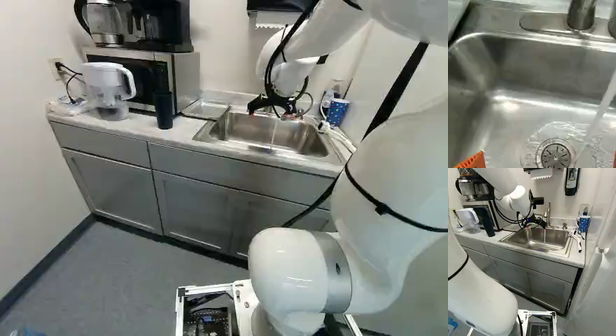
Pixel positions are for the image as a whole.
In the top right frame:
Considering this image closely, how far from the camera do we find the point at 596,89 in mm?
412

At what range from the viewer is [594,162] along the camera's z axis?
0.393m

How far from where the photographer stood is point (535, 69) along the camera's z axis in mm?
421

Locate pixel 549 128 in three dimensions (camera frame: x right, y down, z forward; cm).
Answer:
(5.0, 12.7, 45.1)

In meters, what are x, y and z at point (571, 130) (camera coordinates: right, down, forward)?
(0.112, 0.130, 0.439)

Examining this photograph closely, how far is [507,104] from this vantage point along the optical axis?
0.495 meters

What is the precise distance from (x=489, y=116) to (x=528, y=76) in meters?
0.165

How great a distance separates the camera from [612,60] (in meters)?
0.341

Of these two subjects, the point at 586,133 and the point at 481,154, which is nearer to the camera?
the point at 481,154

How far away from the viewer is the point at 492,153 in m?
0.435

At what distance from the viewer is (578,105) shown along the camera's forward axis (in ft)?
1.499

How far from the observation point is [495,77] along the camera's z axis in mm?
472

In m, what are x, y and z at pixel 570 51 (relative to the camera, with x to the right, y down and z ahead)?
(0.083, -0.065, 0.357)

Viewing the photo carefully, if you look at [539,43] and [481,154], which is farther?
[539,43]

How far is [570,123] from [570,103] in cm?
5.8

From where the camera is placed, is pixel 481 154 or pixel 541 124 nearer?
pixel 481 154

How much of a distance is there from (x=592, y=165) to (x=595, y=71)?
24.4 cm

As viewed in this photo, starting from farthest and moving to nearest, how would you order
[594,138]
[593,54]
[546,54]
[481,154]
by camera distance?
[594,138], [546,54], [593,54], [481,154]

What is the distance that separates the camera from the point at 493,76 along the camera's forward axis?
0.468 meters

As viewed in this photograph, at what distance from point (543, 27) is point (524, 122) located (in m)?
0.250

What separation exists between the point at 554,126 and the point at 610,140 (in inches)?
6.31

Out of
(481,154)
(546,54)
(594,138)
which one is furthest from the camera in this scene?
(594,138)

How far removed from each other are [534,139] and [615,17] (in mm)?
381
